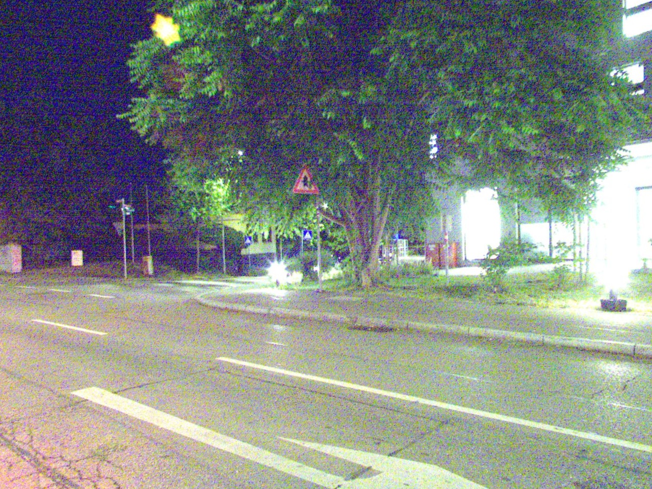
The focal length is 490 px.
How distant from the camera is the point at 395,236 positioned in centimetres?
1677

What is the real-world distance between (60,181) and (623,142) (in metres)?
30.7

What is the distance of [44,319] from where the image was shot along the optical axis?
410 inches

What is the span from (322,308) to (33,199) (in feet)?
89.5

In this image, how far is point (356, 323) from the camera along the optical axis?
8986 mm

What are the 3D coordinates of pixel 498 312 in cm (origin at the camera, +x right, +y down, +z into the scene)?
(307, 118, 877)

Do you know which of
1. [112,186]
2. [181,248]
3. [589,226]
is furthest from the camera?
[181,248]

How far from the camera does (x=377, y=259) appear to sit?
42.7 feet

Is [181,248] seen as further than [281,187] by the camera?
Yes

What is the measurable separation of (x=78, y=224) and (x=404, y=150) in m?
28.8

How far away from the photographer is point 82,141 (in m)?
30.1

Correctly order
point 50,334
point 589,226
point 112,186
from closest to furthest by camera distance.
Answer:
point 50,334
point 589,226
point 112,186

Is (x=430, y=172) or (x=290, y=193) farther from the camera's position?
(x=290, y=193)

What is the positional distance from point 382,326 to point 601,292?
5.54m

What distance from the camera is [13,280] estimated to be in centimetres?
2480

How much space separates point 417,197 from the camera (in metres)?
10.9

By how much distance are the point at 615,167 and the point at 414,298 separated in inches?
213

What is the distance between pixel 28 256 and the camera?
99.0 ft

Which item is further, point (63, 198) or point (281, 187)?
point (63, 198)

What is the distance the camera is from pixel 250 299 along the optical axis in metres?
12.2

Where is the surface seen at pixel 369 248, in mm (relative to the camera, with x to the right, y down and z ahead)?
(1173, 124, 13327)

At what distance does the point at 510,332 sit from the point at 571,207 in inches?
176

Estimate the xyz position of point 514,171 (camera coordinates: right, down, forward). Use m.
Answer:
(4.24, -1.59, 11.11)
